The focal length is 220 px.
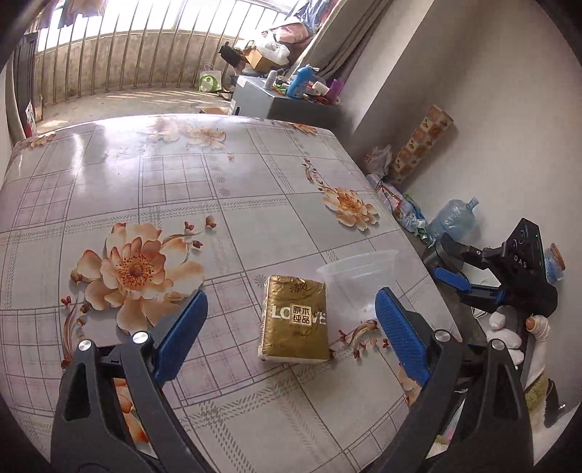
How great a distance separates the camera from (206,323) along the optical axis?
16.4 cm

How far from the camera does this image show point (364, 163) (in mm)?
1519

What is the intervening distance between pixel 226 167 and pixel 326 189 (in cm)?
16.3

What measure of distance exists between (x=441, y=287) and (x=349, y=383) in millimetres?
1315

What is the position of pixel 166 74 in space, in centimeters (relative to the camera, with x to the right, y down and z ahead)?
(-117.7, -146.7, 145.4)

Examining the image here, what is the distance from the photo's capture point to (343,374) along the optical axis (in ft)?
0.573

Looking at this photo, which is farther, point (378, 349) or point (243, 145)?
point (243, 145)

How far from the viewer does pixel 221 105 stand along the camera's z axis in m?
1.559

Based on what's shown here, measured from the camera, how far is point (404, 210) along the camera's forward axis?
1.369 metres

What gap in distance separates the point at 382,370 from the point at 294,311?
12.6cm

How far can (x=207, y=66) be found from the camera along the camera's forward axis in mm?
1620

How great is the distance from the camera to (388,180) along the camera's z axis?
62.31 inches

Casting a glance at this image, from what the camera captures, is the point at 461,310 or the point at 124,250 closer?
the point at 124,250

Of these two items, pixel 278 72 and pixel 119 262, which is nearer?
pixel 119 262

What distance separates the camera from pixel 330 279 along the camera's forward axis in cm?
24.4

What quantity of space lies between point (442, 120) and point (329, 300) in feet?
5.125

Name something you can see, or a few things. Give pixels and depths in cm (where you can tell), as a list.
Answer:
- gold tissue pack (295, 320): 16.5 cm
- clear plastic cup (358, 280)
- bench (164, 189): 23.2 cm

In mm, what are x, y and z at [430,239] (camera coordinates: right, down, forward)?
(961, 55, 1346)
